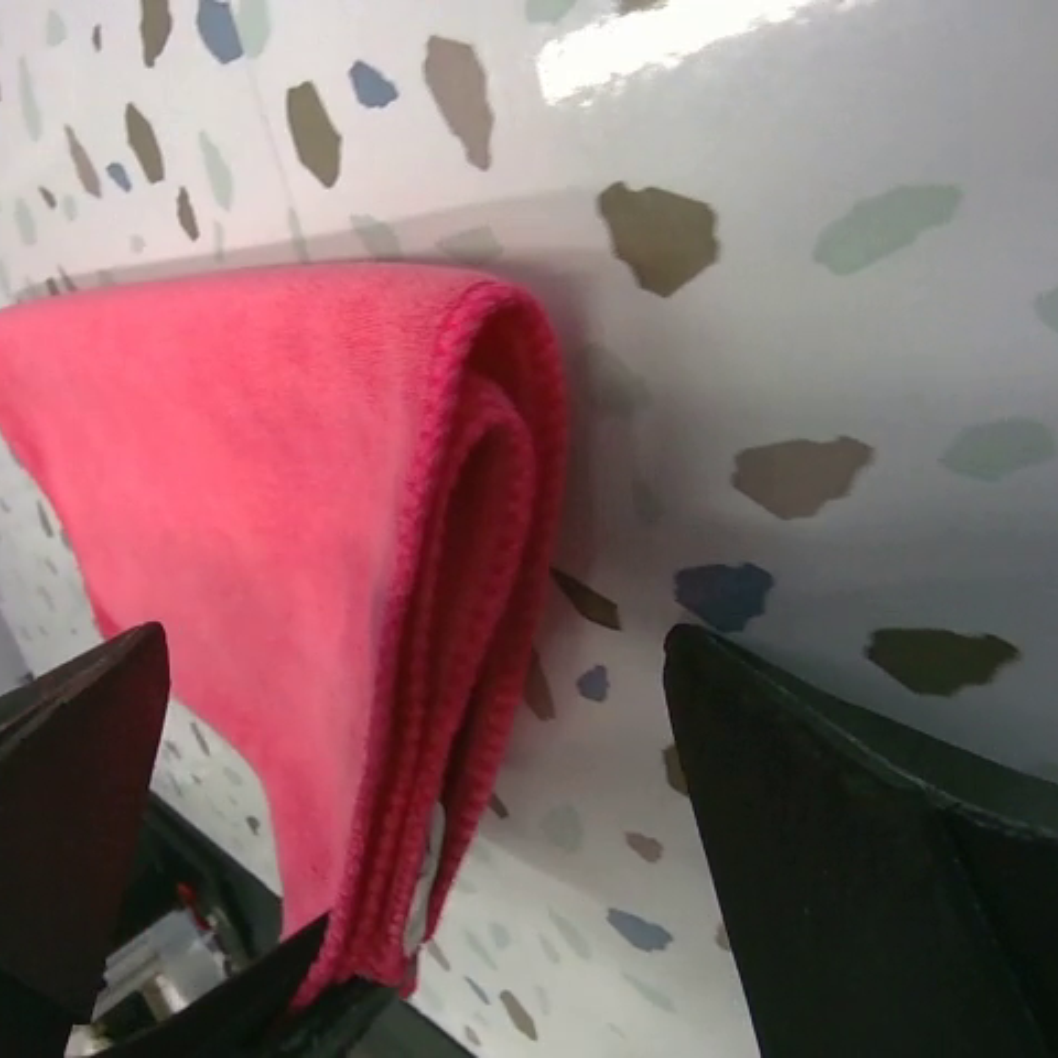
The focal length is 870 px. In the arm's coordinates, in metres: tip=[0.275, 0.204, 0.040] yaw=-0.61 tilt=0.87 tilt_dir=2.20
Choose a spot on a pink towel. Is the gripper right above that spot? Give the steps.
Pink towel: pixel (298, 468)
Where the gripper would land: (549, 565)
Error right in the image ~ -0.056 m
Error up in the image ~ 0.003 m
Image right, in the arm's axes = (cos(yaw), sin(yaw)) = (cos(-0.61), sin(-0.61)) = (0.820, -0.573)
Image up, in the arm's axes = (-sin(yaw), cos(yaw)) = (0.573, 0.820)
Move = error right * image right + error up * image up = -0.056 * (0.820, -0.573) + 0.003 * (0.573, 0.820) = (-0.044, 0.035) m
New position = tip + move = (0.275, 0.204) + (-0.044, 0.035) = (0.231, 0.239) m
Distance to move = sqrt((-0.044)**2 + 0.035**2) = 0.056 m
Lined up (within 0.02 m)? 0.056 >= 0.02, so no
